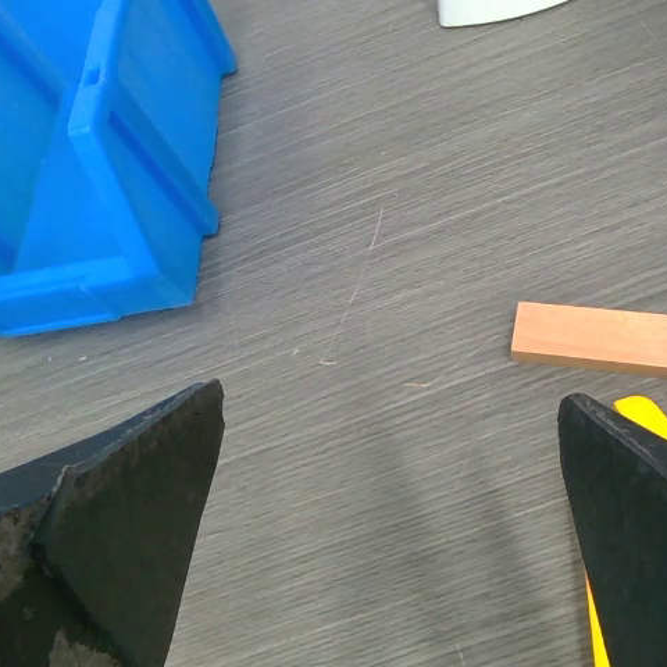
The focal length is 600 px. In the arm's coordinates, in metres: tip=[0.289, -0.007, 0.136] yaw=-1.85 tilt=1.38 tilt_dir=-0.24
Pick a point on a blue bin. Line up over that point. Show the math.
Blue bin: pixel (13, 216)
Where the gripper would land: (459, 510)
Gap right in the image ~ -0.270 m
Gap up in the image ~ 0.189 m
Image right, in the arm's axes = (cos(yaw), sin(yaw)) = (cos(-1.85), sin(-1.85)) = (-0.276, -0.961)
Image up, in the arm's axes = (-sin(yaw), cos(yaw)) = (0.961, -0.276)
Move = gap right * image right + gap up * image up = -0.270 * (-0.276, -0.961) + 0.189 * (0.961, -0.276) = (0.256, 0.207) m
Goal = tip + move = (0.289, -0.007) + (0.256, 0.207) = (0.545, 0.200) m
Distance to move = sqrt(0.256**2 + 0.207**2) = 0.329 m
Lined up before moving (within 0.02 m)? 0.329 >= 0.02, so no
